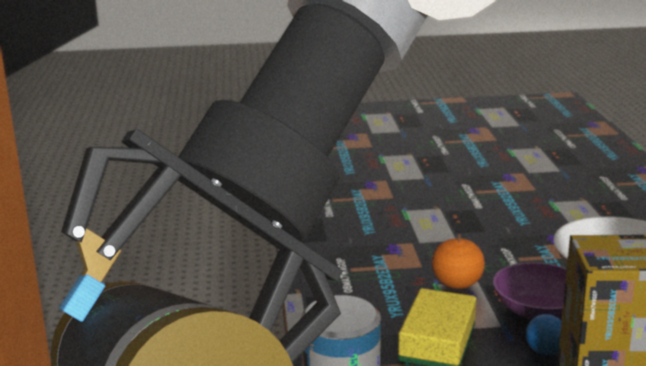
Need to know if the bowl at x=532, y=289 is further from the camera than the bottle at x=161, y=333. yes
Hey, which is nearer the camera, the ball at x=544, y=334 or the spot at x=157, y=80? ball at x=544, y=334
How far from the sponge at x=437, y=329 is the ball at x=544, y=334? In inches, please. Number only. 4.3
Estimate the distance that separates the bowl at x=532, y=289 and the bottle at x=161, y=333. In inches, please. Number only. 33.4
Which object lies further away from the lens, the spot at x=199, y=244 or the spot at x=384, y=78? spot at x=384, y=78
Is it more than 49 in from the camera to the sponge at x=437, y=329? no
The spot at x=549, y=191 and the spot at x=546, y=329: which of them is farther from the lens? spot at x=549, y=191
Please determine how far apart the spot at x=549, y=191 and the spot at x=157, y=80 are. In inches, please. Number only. 132.7
